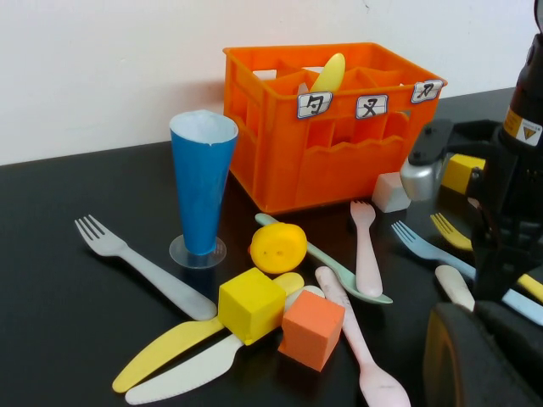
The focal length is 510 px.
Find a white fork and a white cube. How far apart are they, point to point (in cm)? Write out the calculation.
White fork: at (106, 245), depth ≈ 45.3 cm
White cube: at (389, 197), depth ≈ 55.0 cm
Difference across the image ≈ 27.6 cm
Depth difference = 55.0 − 45.3 = 9.7 cm
Total distance = √(difference across the image² + depth difference²) = √(27.6² + 9.7²) = 29.3 cm
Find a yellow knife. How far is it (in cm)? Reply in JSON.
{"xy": [187, 334], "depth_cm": 38.2}
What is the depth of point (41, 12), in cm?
49.1
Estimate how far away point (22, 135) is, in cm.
54.7
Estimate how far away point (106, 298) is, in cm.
41.1
